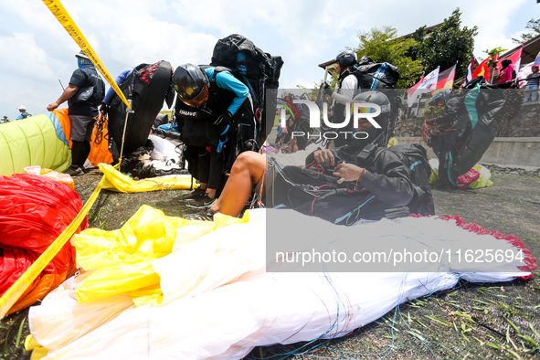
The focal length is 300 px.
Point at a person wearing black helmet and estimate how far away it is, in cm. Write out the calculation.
Pixel: (206, 122)
Edges: (203, 206), (208, 68)
Size in pixels = sqrt((208 - 203)^2 + (206 - 68)^2) = 138 px
True size: about 129.1 cm
Distance from the camera = focal length * true size / size in pixels = 300 * 129.1 / 138 = 280.7 cm
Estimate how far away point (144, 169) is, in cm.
392.5
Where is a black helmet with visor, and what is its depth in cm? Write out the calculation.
Pixel: (191, 84)
Edges: (184, 64), (199, 104)
Size in pixels = sqrt((199 - 184)^2 + (104 - 64)^2) = 43 px
True size: about 36.6 cm
Distance from the camera = focal length * true size / size in pixels = 300 * 36.6 / 43 = 255.3 cm
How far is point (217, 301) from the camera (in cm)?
127.3
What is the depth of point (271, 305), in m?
1.277
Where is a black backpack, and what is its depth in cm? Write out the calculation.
Pixel: (252, 78)
Edges: (234, 34), (270, 129)
Size in pixels = sqrt((270 - 234)^2 + (129 - 34)^2) = 102 px
True size: about 102.0 cm
Distance from the camera = focal length * true size / size in pixels = 300 * 102.0 / 102 = 300.0 cm
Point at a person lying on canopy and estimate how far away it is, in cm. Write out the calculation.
Pixel: (325, 183)
Edges: (186, 217), (429, 197)
Size in pixels = sqrt((429 - 186)^2 + (217 - 197)^2) = 244 px
True size: about 146.5 cm
Distance from the camera = focal length * true size / size in pixels = 300 * 146.5 / 244 = 180.1 cm
